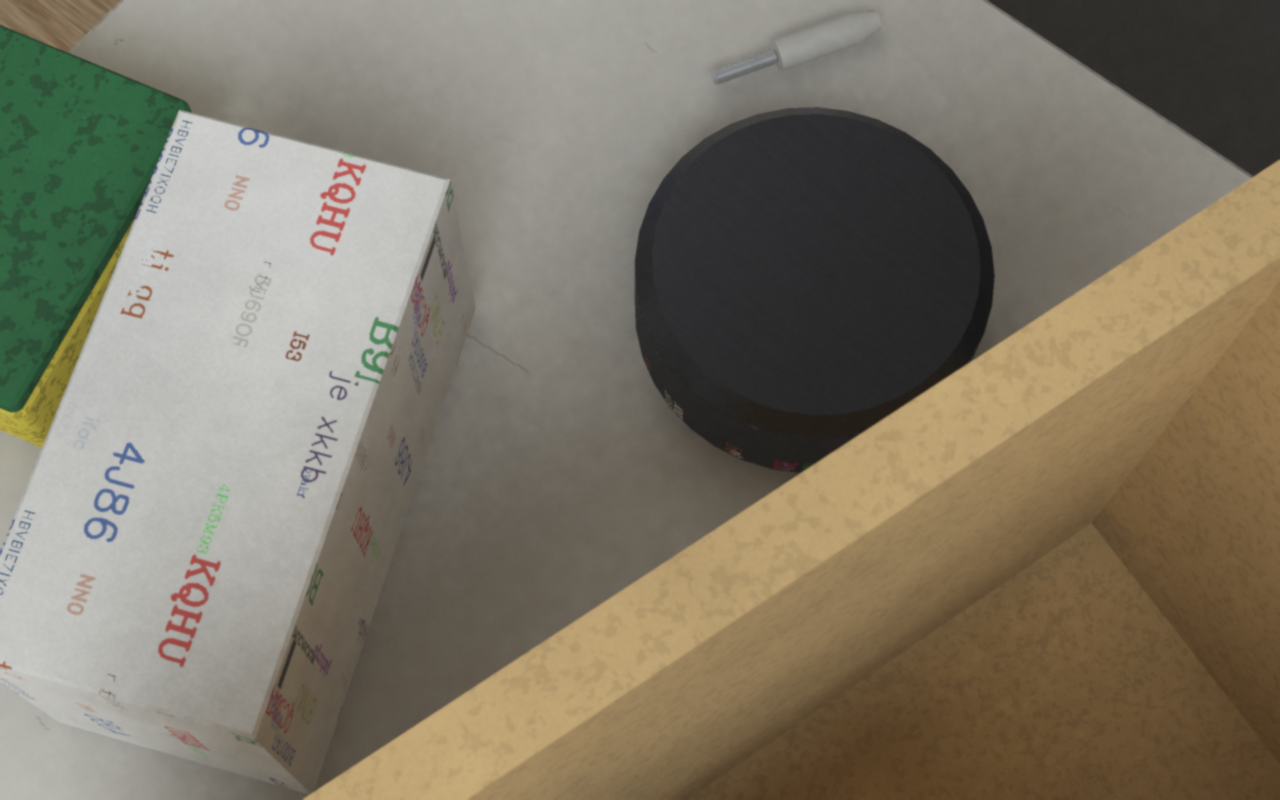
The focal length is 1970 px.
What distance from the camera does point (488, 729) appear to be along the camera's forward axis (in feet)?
0.943

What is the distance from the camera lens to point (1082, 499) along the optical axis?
42.3 cm

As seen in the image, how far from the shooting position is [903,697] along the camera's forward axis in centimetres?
45.8

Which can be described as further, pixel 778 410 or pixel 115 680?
pixel 778 410

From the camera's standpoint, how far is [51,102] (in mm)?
476

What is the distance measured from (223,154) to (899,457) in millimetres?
190

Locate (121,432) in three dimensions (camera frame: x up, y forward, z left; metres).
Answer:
(-0.007, 0.404, 0.107)

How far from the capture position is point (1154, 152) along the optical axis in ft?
1.671

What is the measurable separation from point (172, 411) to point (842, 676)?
154 millimetres

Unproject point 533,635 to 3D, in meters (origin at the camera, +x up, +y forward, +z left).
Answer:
(-0.056, 0.465, 0.025)

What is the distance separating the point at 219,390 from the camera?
16.03 inches

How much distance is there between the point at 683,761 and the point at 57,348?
18.1 cm

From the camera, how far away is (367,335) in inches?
16.20

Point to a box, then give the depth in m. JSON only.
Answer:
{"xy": [237, 452], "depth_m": 0.403}

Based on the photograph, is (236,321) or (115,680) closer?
(115,680)

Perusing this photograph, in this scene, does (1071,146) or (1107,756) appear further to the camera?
(1071,146)

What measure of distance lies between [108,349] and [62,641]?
0.062 meters

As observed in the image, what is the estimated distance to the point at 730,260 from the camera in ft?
1.510
